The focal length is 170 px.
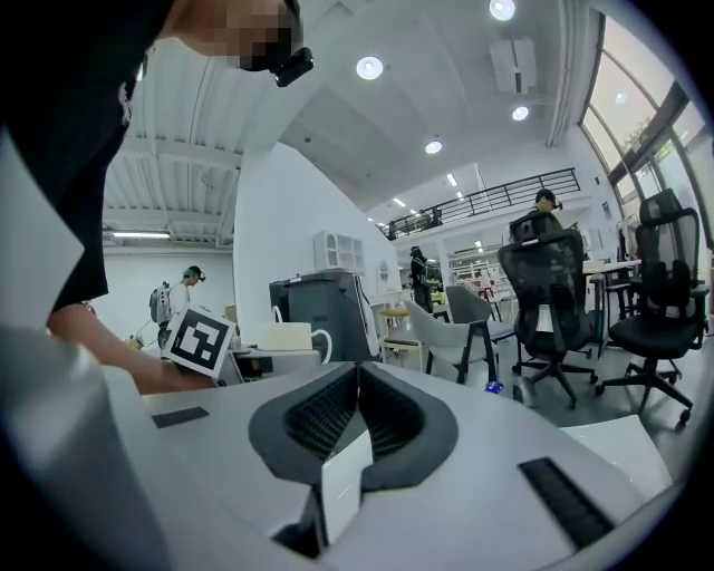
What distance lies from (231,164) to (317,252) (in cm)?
174.7

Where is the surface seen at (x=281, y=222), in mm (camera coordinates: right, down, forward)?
(-1132, -870, 2320)

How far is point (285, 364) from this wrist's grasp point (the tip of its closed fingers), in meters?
0.122

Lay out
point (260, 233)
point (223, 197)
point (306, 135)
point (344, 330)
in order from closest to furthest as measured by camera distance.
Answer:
1. point (344, 330)
2. point (260, 233)
3. point (223, 197)
4. point (306, 135)

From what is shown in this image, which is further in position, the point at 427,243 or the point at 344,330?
the point at 427,243

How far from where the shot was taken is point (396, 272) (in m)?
4.641

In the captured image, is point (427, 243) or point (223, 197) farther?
point (427, 243)

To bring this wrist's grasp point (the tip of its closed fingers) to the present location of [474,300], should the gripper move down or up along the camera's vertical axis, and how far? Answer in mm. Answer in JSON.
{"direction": "down", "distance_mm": 76}

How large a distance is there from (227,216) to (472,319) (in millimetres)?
3637

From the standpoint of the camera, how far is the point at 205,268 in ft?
11.034

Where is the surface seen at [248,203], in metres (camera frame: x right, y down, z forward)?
(-0.980, -0.693, 1.282)

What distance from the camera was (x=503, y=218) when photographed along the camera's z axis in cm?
396.4

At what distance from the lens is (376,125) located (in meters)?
3.982

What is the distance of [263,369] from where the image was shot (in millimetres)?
172

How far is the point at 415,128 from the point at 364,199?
11.776ft

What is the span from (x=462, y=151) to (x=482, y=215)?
2353 mm

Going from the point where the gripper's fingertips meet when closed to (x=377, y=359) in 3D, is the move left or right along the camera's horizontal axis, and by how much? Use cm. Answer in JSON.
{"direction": "right", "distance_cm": 18.6}

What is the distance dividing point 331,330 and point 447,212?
19.626 feet

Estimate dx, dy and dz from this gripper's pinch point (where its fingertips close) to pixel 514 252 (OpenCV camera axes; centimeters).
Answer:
(92.1, -21.9, 66.5)

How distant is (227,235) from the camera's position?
10.174 ft

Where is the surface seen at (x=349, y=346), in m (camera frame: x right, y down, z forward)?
(-0.061, 0.485, 1.206)

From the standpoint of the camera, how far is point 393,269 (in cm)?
451.9

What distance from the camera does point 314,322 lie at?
3.964 feet

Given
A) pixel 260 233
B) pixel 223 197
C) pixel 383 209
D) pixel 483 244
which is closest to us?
pixel 260 233

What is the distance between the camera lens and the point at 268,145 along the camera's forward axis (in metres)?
1.303

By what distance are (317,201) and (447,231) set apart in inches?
171.65

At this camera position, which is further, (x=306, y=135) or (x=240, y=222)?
(x=306, y=135)
